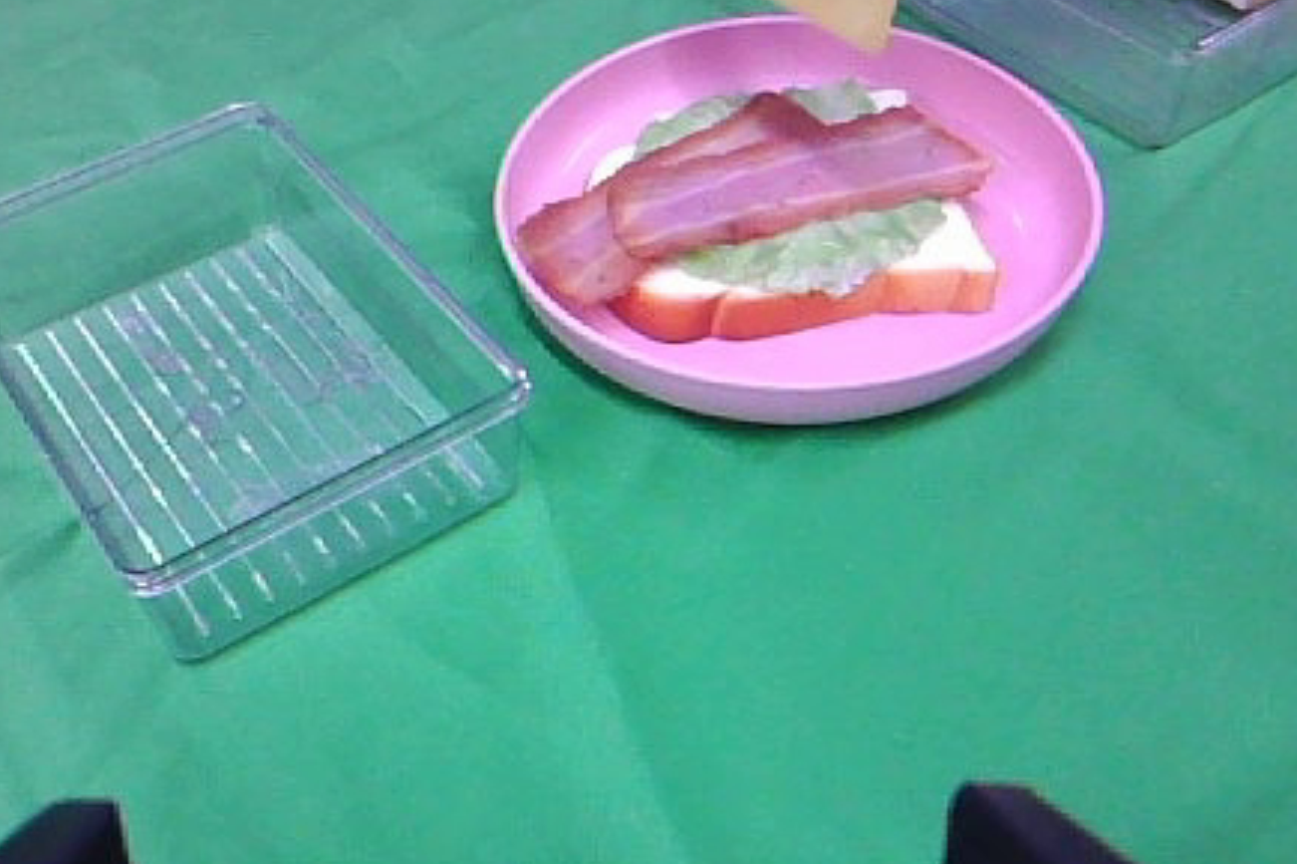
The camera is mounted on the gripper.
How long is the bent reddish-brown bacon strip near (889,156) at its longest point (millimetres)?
133

